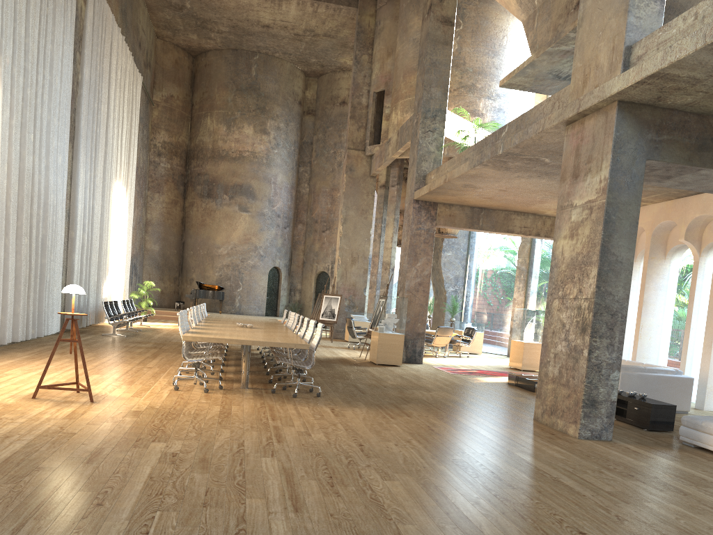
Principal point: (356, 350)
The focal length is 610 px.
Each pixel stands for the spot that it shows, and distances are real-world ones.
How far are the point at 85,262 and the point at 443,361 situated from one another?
9.67 metres

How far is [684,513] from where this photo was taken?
4614 mm

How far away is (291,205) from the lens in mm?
28234

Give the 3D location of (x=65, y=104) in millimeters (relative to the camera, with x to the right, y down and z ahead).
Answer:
(-6339, -5350, 13343)

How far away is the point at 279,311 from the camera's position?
1115 inches

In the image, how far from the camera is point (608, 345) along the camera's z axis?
709cm

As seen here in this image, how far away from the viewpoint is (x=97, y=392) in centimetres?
743

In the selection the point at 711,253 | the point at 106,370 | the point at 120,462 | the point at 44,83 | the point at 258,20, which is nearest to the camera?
the point at 120,462

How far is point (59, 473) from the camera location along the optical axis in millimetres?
4274

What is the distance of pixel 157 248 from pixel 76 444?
23.1 m

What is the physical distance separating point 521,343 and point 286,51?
17.7m

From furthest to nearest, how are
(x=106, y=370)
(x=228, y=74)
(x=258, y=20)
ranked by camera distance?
(x=228, y=74), (x=258, y=20), (x=106, y=370)

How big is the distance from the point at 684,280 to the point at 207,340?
37.5 meters

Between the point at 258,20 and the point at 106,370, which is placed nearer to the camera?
the point at 106,370

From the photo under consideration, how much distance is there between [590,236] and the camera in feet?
23.6

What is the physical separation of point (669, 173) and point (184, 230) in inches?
931

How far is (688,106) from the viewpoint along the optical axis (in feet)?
22.4

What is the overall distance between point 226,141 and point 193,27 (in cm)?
441

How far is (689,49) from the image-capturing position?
5.52m

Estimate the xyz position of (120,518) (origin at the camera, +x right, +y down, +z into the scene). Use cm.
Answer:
(-137, 98, 355)

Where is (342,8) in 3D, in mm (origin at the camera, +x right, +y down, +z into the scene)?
(-483, -11588, 20726)

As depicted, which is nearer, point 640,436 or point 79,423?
point 79,423

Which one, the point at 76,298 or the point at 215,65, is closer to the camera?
the point at 76,298
